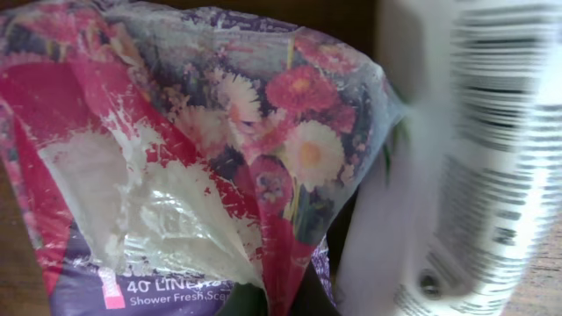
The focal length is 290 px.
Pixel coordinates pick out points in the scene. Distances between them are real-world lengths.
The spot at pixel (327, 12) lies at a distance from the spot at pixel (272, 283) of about 9.7 cm.
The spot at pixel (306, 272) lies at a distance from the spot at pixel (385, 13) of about 9.2 cm.
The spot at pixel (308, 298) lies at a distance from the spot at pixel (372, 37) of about 9.5 cm.
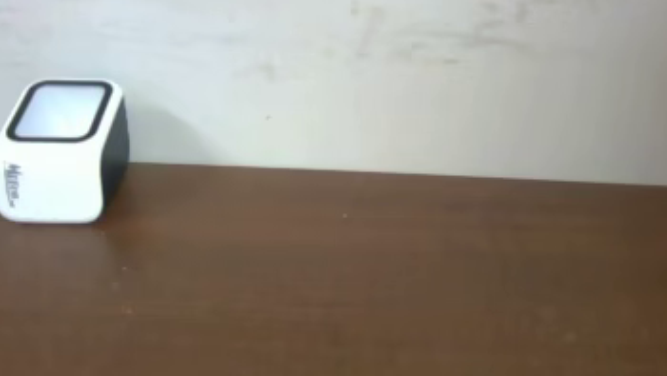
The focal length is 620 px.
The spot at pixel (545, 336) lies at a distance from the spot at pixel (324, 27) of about 34.1 cm.
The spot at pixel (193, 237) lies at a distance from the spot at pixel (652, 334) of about 34.7 cm.
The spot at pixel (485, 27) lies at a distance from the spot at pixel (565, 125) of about 12.7 cm.
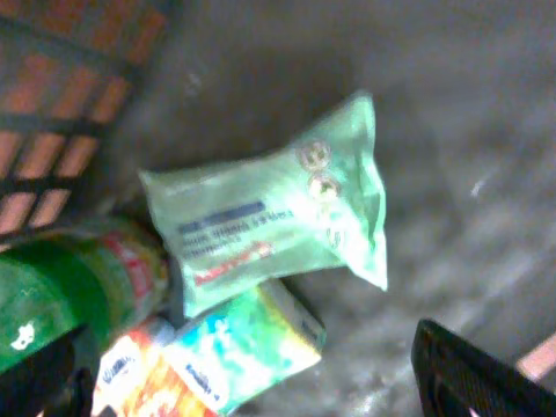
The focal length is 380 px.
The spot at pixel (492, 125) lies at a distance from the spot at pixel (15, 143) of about 21.1 cm.
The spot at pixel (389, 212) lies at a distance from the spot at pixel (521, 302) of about 7.7 cm.
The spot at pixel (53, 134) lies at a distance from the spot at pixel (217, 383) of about 14.9 cm.
